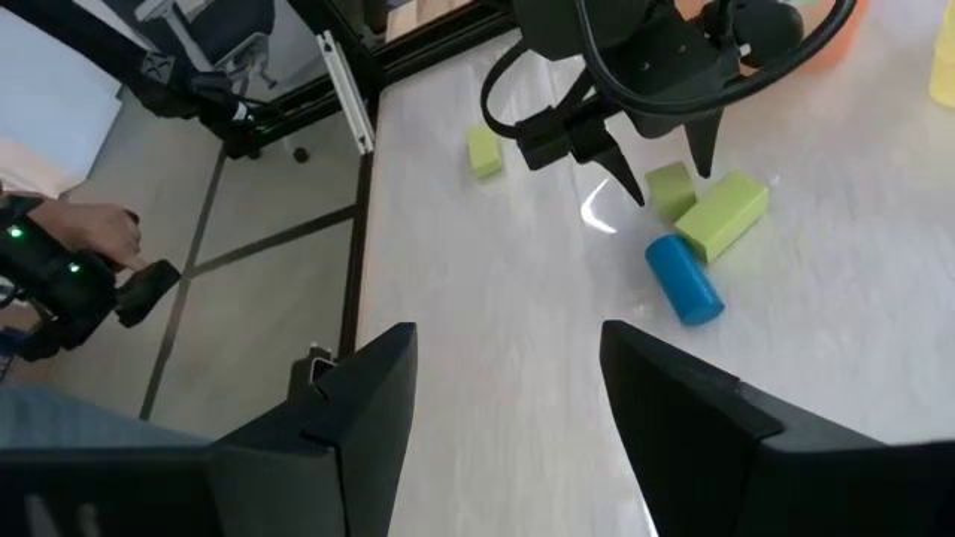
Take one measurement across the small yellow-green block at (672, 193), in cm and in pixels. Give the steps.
Actual size ≈ 3.1 cm
Edge pixels: (652, 200), (693, 186)
Apparent size = sqrt((693 - 652)^2 + (200 - 186)^2) = 43 px
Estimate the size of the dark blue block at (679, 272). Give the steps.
Actual size ≈ 6.5 cm
Edge pixels: (660, 239), (707, 321)
Apparent size = sqrt((707 - 660)^2 + (321 - 239)^2) = 95 px
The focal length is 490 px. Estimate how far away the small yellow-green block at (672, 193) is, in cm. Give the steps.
Distance from the camera = focal length * actual size / apparent size = 490 * 3.1 / 43 = 35.3 cm
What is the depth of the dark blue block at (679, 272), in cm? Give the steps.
Distance from the camera = focal length * actual size / apparent size = 490 * 6.5 / 95 = 33.5 cm
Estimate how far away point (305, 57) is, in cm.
229.4
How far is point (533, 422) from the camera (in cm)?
36.4
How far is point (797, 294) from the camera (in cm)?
32.3
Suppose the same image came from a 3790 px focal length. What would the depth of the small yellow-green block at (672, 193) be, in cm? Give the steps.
Distance from the camera = focal length * actual size / apparent size = 3790 * 3.1 / 43 = 273.2 cm
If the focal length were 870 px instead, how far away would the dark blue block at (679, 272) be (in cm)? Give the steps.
Distance from the camera = focal length * actual size / apparent size = 870 * 6.5 / 95 = 59.5 cm
